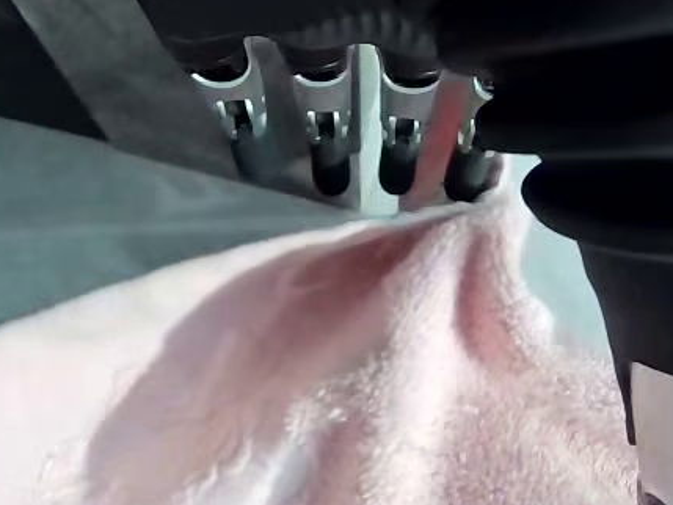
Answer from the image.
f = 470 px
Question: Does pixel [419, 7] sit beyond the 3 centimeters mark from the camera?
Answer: yes

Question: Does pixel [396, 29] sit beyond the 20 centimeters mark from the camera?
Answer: no

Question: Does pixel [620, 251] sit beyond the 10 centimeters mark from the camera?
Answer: no

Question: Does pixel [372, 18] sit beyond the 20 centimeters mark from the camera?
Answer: no

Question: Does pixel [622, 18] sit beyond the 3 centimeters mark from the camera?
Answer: yes

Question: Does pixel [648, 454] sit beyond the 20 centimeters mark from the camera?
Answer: no

